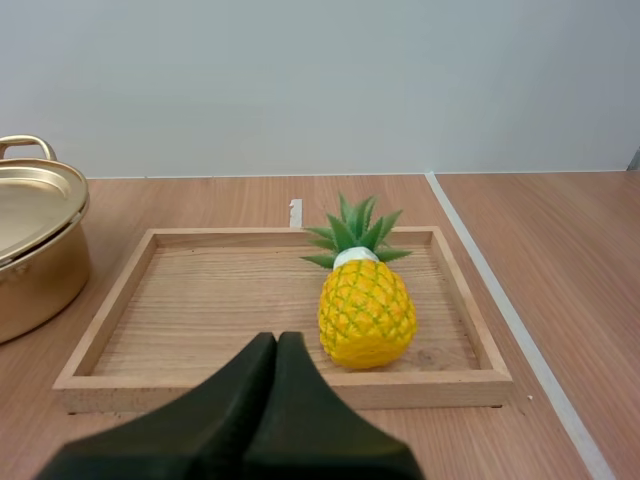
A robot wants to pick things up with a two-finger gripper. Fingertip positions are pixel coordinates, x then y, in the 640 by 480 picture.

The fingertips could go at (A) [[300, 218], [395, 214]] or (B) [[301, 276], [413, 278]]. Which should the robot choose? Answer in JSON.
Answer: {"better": "B", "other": "off_balance"}

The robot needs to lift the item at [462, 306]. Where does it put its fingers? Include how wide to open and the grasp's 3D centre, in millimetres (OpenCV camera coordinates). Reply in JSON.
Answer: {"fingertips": [[317, 283], [424, 312]], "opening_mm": 74, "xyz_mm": [31, 36, 257]}

